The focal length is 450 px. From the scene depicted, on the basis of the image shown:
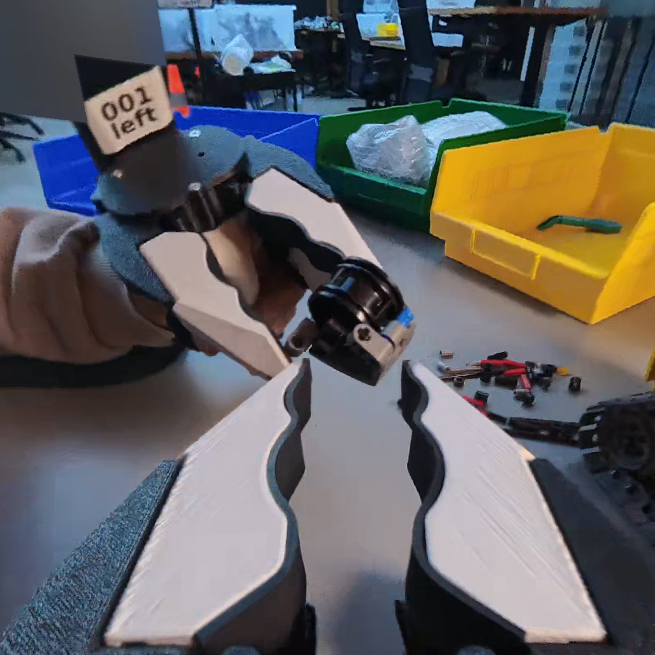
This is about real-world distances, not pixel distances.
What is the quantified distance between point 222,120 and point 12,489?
2.007ft

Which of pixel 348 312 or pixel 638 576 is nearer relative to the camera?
pixel 638 576

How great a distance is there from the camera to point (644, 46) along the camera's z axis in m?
4.61

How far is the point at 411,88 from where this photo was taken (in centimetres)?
364.5

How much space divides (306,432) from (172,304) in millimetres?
129

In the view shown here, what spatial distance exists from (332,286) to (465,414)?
0.245 ft

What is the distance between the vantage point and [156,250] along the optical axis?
0.21 metres

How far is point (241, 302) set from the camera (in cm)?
18.4

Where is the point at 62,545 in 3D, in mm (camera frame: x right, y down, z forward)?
(-132, 110, 221)

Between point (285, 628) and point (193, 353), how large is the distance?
0.32 meters

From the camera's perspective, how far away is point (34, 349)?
0.33 meters

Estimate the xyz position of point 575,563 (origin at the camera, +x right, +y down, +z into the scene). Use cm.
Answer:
(3.9, 3.7, 6.4)

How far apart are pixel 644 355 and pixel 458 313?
0.492 ft

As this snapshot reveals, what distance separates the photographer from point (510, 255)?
415 millimetres

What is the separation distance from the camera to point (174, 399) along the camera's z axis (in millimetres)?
320

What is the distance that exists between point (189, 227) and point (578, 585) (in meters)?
0.21

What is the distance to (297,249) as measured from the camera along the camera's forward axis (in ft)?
0.72

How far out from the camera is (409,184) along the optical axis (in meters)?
0.59

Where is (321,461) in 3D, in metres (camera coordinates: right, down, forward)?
(-0.003, 0.081, 0.261)
